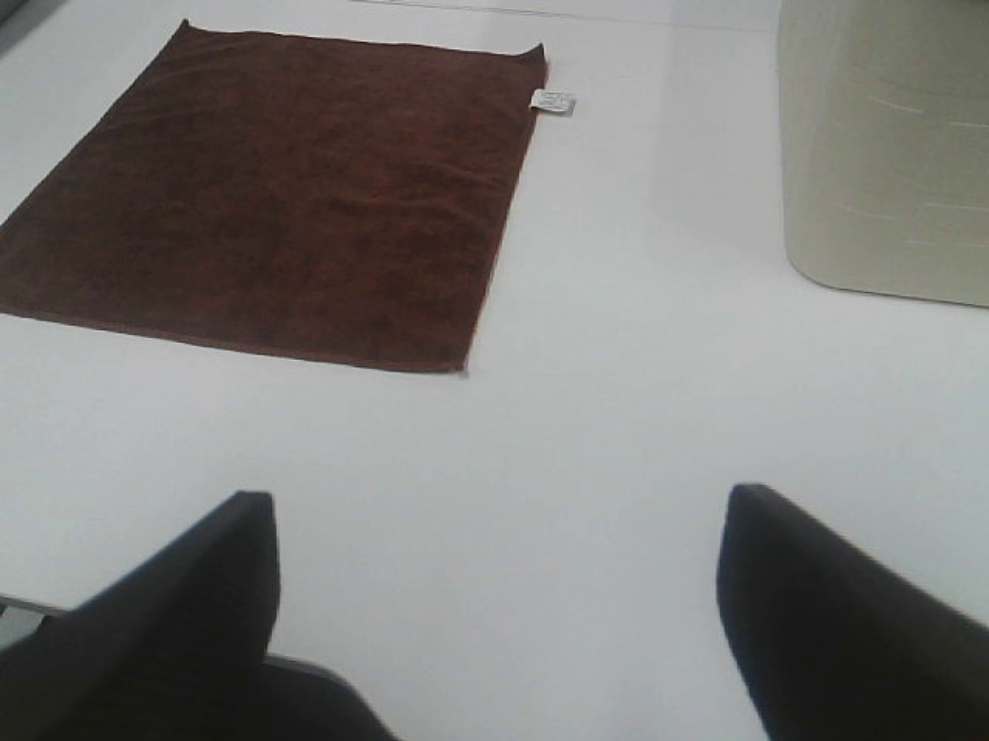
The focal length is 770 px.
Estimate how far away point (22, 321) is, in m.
0.480
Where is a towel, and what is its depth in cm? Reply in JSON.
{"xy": [278, 195], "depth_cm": 54.8}
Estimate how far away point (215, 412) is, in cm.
43.2
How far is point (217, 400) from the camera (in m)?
0.437
